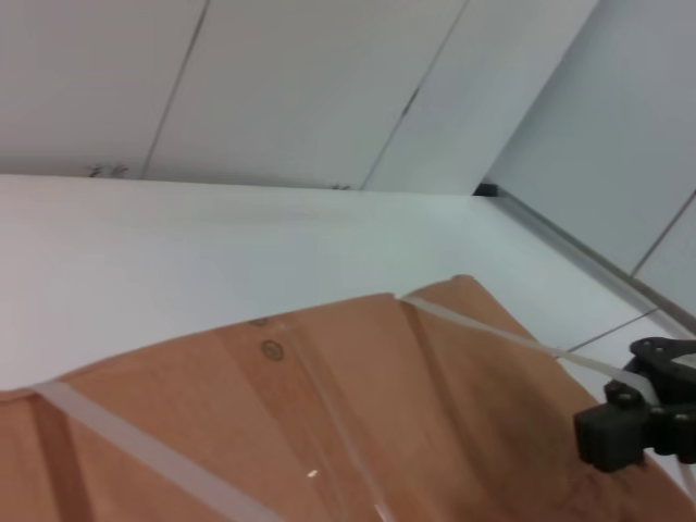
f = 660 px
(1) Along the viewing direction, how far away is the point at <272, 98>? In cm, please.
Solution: Approx. 82.5 centimeters.
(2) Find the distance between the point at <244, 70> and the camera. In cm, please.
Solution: Approx. 76.8 centimeters.
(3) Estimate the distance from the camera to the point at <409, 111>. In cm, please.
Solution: Approx. 102.7 centimeters.
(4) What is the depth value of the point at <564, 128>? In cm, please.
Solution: Approx. 127.7 centimeters.
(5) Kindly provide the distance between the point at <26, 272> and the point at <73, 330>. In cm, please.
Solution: Approx. 7.3 centimeters.
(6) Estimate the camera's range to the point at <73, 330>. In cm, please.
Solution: Approx. 50.9 centimeters.
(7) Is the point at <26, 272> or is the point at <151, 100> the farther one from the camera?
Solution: The point at <151, 100>.
